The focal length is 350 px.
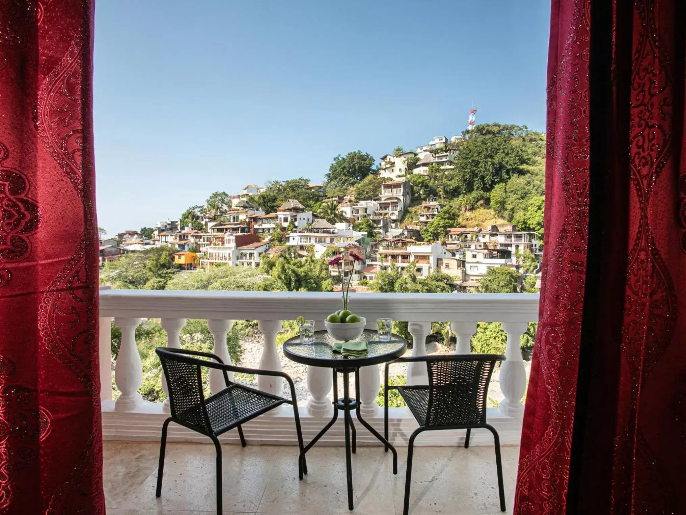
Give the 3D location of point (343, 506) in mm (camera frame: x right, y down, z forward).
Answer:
(3, 1030, 1466)

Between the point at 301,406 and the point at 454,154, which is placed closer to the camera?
the point at 301,406

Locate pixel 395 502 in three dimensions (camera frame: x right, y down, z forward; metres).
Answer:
(0.22, 1.03, 1.47)

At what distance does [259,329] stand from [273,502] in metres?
0.75

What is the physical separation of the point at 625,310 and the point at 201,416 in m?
1.44

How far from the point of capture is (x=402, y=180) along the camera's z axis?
493cm

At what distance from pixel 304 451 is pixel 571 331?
1.26 m

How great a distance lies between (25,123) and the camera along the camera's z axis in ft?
2.92

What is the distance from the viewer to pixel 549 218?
98 centimetres

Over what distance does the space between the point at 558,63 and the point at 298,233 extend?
437cm

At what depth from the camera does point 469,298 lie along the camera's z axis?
1.69m

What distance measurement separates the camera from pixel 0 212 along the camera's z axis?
0.88 m

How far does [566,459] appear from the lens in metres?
0.90

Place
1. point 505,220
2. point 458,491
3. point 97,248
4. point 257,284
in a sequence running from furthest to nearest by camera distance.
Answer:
point 257,284
point 505,220
point 458,491
point 97,248

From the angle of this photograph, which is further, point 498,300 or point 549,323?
point 498,300

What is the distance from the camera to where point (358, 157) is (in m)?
4.99

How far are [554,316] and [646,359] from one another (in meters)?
0.21

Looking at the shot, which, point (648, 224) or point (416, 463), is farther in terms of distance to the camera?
point (416, 463)

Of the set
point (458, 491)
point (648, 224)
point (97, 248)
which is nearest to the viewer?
point (648, 224)

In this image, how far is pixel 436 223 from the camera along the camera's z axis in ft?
17.1

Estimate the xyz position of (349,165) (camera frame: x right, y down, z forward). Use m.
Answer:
(0.10, -1.30, 5.04)

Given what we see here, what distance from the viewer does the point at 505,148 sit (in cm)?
444

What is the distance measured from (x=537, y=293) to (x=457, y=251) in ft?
14.6
